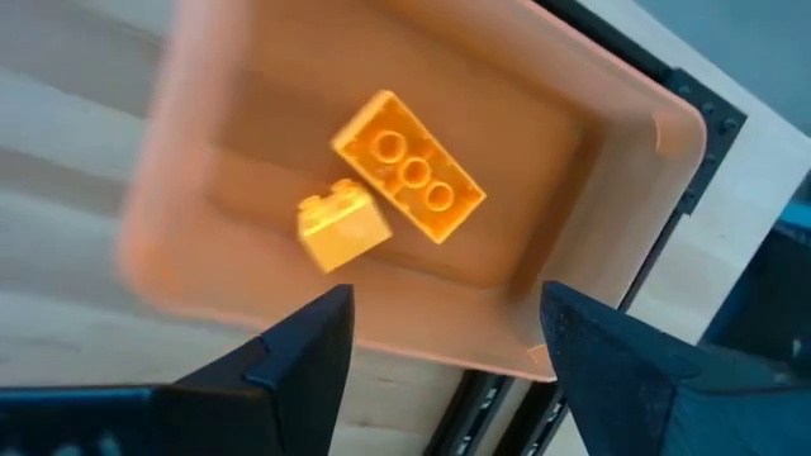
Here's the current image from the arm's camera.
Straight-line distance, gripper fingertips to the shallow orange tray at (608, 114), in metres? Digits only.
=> 0.144
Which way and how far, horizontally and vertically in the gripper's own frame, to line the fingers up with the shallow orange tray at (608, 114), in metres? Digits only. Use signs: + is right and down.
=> (0.084, -0.038)
